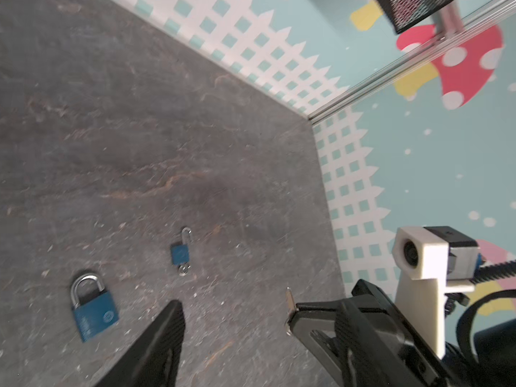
Q1. Should the end effector go left or right so it's aligned with the smaller padlock at pixel (178, 251)? Answer in JSON.
A1. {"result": "left"}

Q2. What is the projected distance from the fingertips to the smaller padlock at pixel (178, 251) along the approach direction in metres? Answer in JSON.
A2. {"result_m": 0.218}

